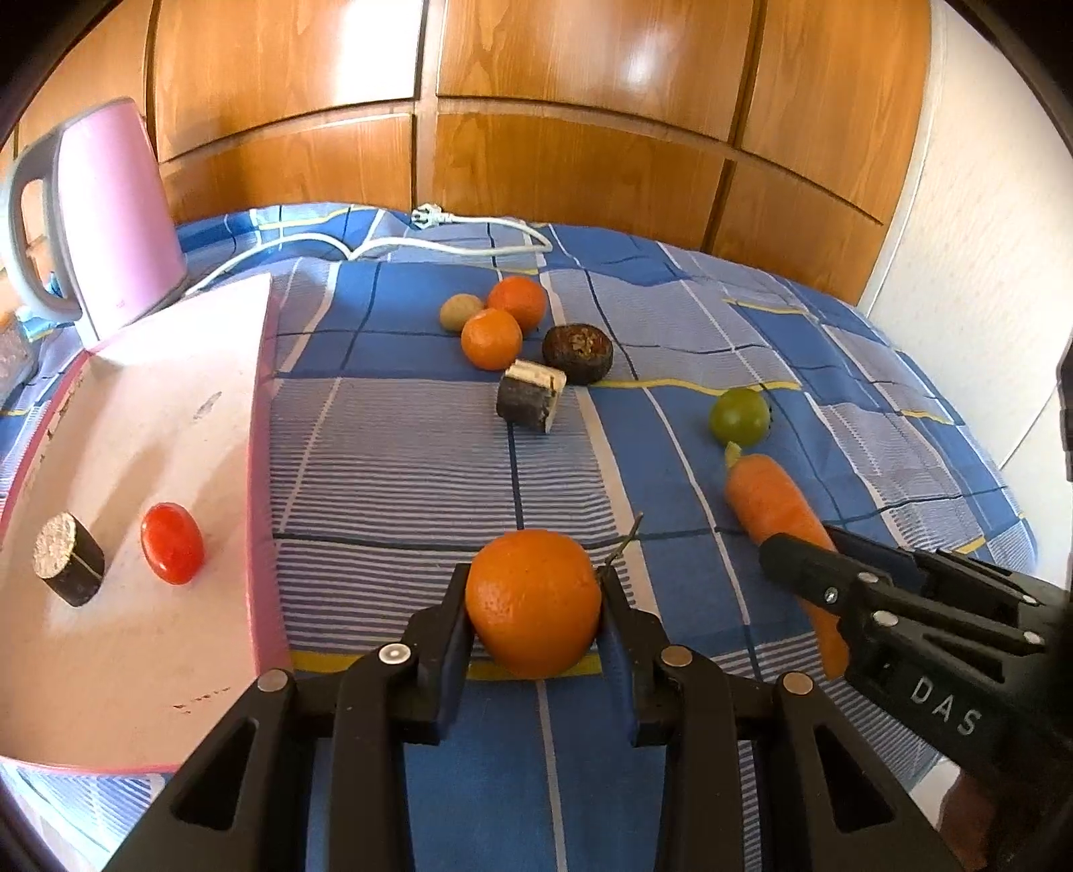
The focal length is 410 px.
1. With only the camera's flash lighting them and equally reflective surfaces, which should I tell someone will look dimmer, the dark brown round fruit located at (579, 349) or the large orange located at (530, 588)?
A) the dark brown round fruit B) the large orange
A
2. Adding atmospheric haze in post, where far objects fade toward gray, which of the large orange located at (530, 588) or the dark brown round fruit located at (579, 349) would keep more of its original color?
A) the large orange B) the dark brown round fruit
A
